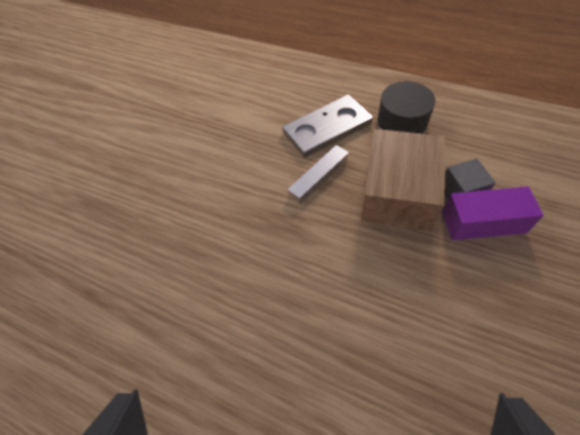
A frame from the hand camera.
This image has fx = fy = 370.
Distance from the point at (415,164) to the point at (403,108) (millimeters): 77 mm
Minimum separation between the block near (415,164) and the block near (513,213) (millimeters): 8 mm
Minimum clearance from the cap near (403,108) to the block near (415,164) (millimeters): 30 mm
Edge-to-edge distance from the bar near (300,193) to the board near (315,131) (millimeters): 12 mm
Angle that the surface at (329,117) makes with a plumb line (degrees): 87 deg
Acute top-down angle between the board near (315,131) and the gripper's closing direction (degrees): 32 deg
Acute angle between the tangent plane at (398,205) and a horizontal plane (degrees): 89 deg
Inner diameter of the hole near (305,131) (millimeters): 20 mm
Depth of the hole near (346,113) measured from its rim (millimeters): 5 mm
